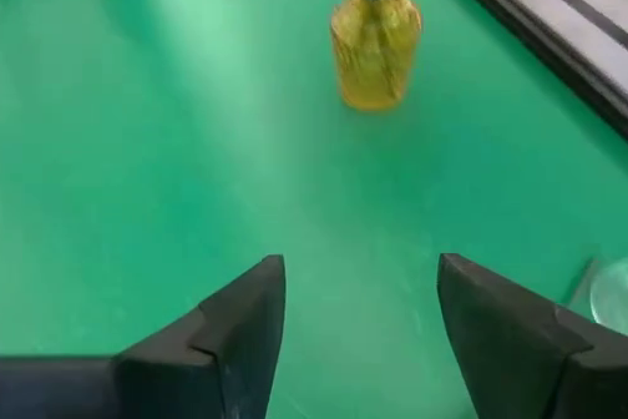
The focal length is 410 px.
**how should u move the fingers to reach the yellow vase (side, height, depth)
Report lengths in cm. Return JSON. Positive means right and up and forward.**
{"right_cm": 3.2, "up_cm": 5.1, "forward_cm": 24.2}

